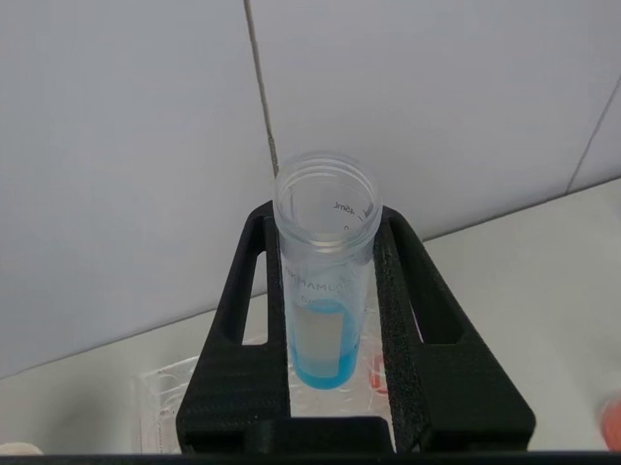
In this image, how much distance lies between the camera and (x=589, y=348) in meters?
0.432

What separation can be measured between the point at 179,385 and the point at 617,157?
2.035 feet

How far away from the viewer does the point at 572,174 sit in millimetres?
566

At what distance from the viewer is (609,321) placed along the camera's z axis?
1.478 feet

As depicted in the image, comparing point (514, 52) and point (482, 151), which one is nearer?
point (514, 52)

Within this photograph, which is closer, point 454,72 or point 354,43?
point 354,43

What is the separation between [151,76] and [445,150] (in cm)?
30.4

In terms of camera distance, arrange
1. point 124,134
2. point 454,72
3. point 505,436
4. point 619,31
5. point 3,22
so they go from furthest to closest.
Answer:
point 619,31
point 454,72
point 124,134
point 3,22
point 505,436

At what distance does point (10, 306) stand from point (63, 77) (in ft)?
0.801

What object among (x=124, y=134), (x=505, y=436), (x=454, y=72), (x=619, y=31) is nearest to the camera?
(x=505, y=436)

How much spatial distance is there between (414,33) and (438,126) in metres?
0.107

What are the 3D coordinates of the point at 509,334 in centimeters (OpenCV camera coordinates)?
(21.1, 10.9, 45.1)

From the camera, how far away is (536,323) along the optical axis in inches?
18.00

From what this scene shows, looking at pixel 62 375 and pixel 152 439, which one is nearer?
pixel 152 439

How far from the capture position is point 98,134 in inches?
12.21

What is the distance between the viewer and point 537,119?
47.0 cm

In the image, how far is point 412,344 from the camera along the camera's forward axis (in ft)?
0.258

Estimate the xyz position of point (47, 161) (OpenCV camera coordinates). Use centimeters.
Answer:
(-20.2, -5.4, 31.0)

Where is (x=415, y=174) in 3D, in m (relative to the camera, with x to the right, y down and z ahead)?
(0.114, -0.063, 0.460)

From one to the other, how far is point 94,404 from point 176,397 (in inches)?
5.57

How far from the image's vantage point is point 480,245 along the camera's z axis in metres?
0.541

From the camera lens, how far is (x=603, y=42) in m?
0.430

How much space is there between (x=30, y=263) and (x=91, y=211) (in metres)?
0.082
